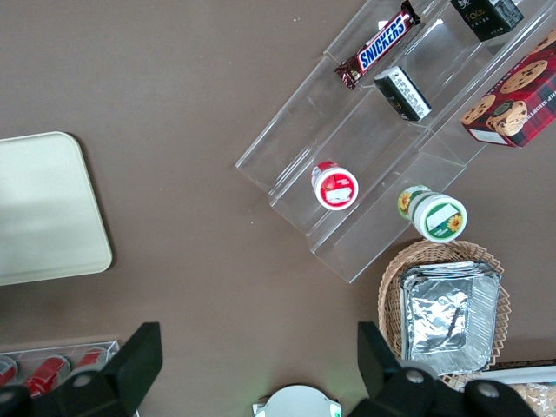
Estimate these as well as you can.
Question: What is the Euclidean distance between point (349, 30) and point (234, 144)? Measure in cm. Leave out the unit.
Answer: 25.4

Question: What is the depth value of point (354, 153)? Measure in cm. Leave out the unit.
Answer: 59.9

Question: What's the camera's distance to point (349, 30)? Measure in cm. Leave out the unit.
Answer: 53.5

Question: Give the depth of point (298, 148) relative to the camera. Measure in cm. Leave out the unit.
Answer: 59.0

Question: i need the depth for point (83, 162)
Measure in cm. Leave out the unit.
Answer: 58.1

